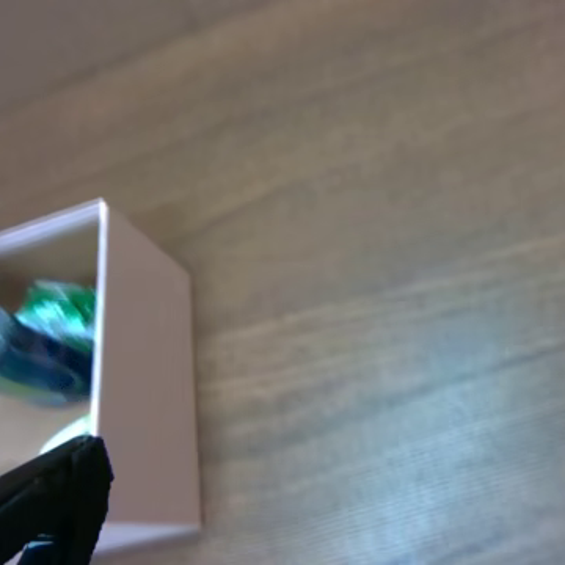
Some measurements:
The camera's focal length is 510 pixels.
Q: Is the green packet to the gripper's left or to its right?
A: left
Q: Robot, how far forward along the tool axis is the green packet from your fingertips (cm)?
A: approximately 19.0 centimetres
